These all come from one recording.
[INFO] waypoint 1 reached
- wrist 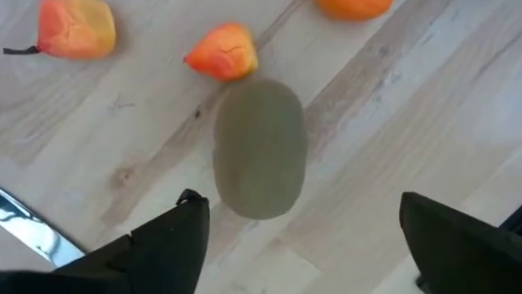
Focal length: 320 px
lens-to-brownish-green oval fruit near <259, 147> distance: 0.147 m.
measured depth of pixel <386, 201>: 0.215 m.
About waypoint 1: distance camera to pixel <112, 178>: 0.184 m.
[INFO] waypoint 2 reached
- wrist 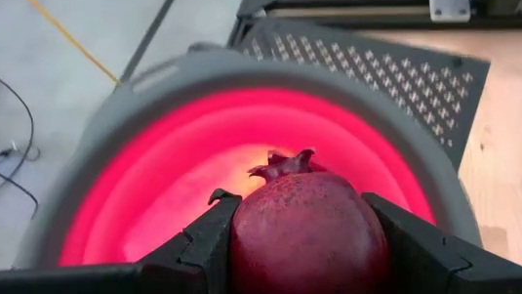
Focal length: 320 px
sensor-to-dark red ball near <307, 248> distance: 0.073 m.
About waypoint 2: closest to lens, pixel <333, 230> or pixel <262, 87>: Pixel <333, 230>.
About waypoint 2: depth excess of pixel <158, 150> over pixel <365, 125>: 0.035 m.
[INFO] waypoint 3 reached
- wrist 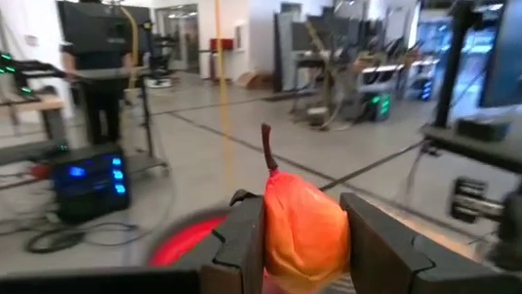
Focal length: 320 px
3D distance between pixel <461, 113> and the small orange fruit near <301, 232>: 1.167 m.
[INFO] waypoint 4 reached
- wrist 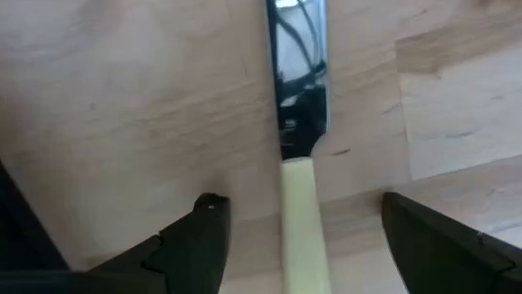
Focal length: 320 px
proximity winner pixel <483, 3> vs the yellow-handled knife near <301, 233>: Pixel <483, 3>.
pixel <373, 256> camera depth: 0.119 m.
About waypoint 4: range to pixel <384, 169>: 0.105 m.
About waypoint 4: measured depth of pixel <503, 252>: 0.062 m.
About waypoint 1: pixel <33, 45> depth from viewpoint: 0.159 m.
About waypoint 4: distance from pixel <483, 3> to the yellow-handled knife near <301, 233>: 0.089 m.
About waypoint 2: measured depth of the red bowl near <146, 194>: 0.188 m.
